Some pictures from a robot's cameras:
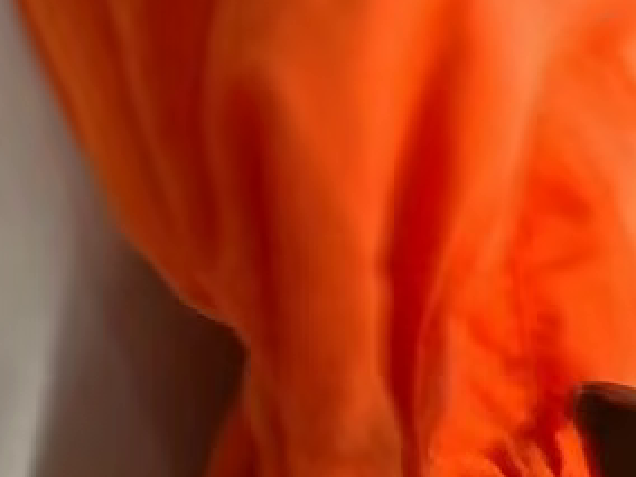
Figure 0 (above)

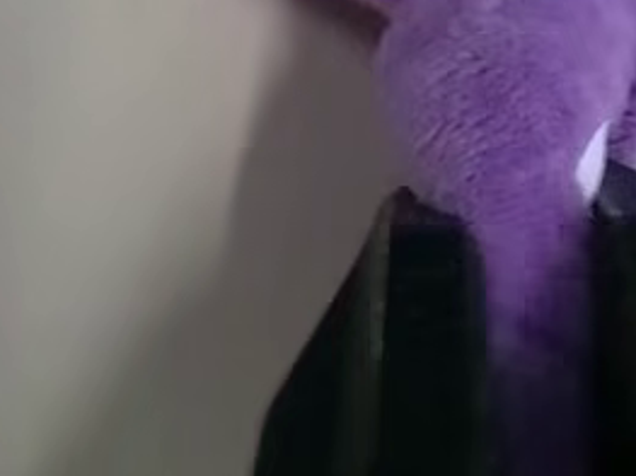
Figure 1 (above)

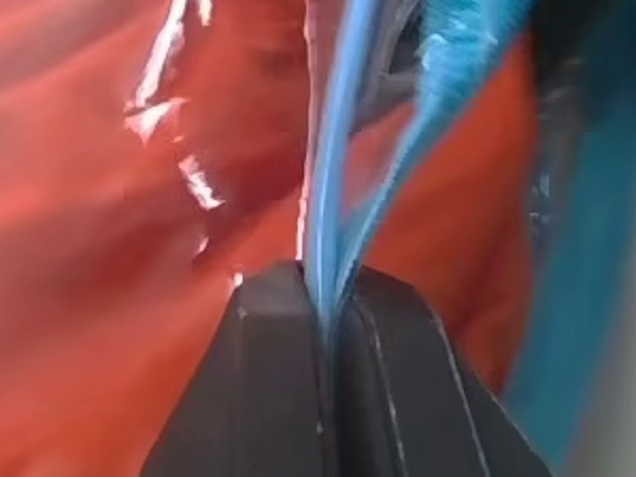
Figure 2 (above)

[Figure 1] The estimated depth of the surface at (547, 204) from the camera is 7.9 centimetres.
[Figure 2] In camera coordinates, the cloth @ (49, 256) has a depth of 13.3 centimetres.
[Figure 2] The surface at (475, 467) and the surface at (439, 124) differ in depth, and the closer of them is the surface at (475, 467).
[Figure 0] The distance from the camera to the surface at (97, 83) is 9.8 centimetres.
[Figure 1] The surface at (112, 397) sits 11.7 centimetres from the camera.
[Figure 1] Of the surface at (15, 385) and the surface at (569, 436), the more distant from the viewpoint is the surface at (15, 385).
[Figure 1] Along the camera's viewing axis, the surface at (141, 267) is 12.1 centimetres out.
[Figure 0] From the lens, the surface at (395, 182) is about 9.3 centimetres away.
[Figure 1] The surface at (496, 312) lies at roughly 7.7 centimetres from the camera.
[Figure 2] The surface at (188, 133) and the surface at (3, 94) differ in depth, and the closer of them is the surface at (188, 133).
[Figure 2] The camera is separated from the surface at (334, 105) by 9.3 centimetres.
